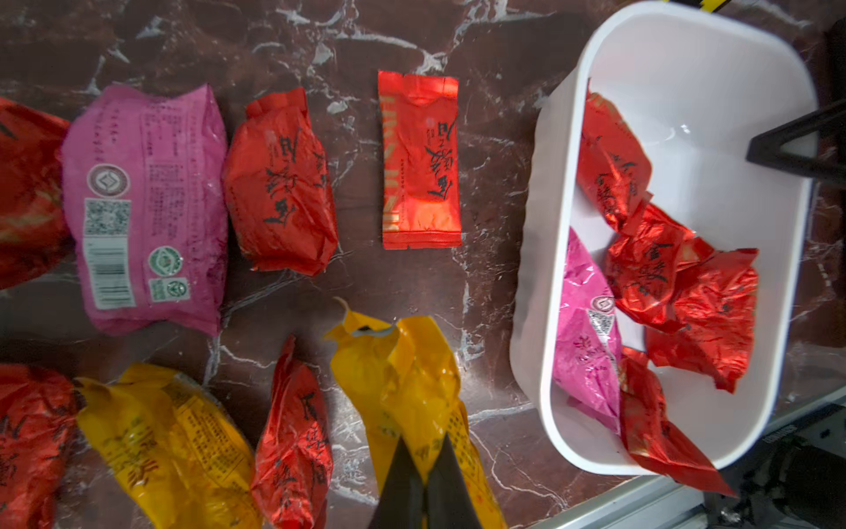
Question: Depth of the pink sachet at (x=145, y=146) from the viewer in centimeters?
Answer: 14.6

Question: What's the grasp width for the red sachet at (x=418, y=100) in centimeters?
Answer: 4.8

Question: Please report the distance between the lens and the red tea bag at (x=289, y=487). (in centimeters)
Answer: 14.1

